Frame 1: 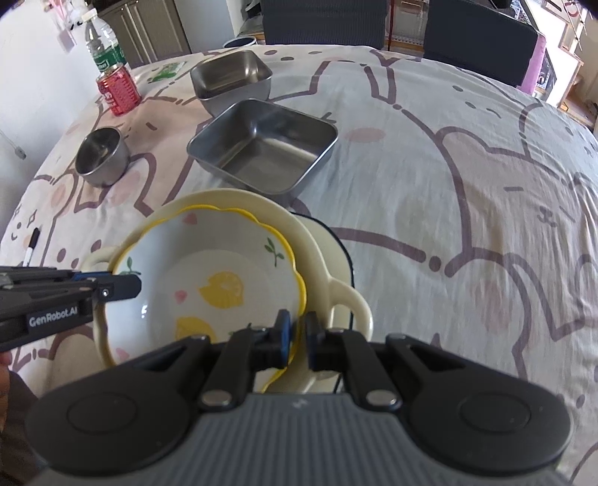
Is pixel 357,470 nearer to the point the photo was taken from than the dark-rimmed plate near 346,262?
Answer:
yes
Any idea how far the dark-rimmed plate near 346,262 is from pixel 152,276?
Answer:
~14.6 centimetres
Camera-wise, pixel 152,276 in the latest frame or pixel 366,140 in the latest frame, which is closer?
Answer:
pixel 152,276 in the latest frame
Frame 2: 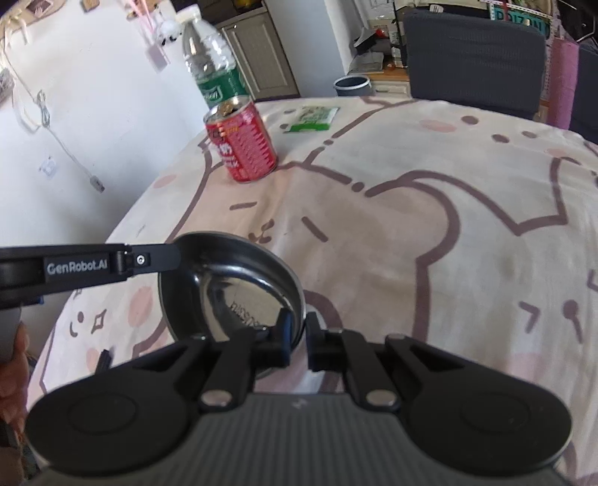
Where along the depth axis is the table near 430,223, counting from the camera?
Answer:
~22.4 centimetres
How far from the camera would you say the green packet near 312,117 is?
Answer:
~38.1 centimetres
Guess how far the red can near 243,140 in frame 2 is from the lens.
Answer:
~28.6 centimetres
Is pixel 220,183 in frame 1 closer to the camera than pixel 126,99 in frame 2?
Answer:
yes
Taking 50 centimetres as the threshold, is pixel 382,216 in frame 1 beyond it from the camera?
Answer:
no
